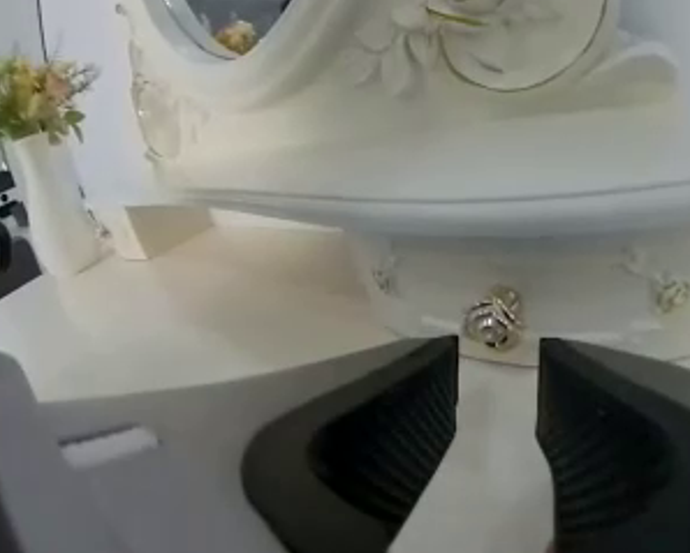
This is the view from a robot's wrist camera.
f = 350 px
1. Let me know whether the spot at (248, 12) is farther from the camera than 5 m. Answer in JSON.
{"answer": false}
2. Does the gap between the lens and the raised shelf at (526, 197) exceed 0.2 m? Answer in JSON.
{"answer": false}
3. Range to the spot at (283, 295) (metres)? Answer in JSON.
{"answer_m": 0.290}
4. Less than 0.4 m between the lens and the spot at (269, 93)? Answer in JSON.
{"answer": true}
